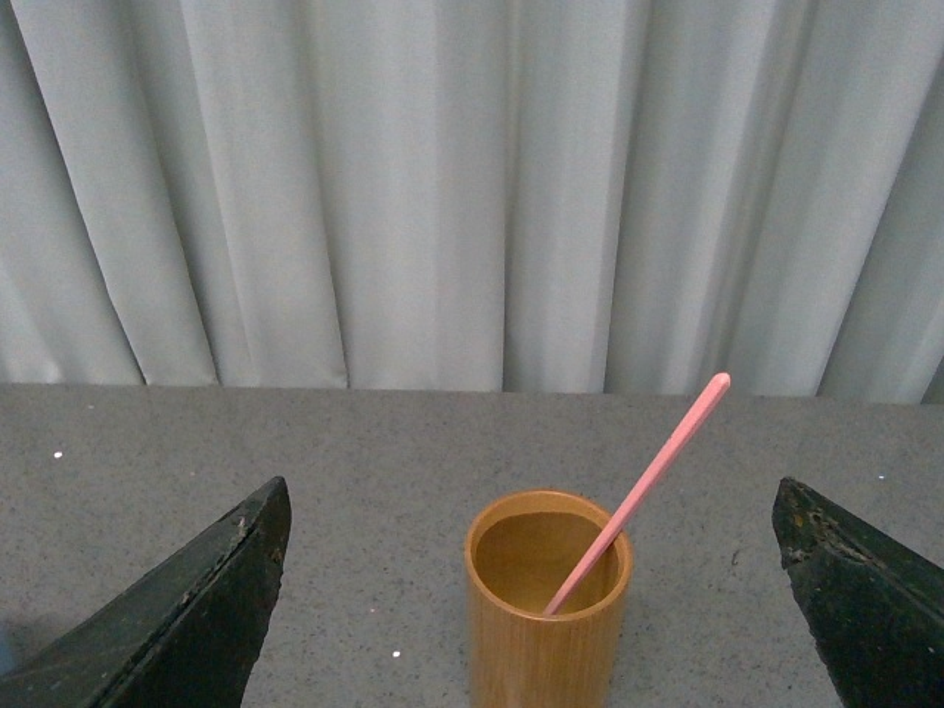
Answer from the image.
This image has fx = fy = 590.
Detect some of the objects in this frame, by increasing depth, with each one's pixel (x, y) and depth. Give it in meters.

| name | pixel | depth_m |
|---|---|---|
| brown cup | [519, 550] | 0.332 |
| gray curtain | [663, 196] | 0.568 |

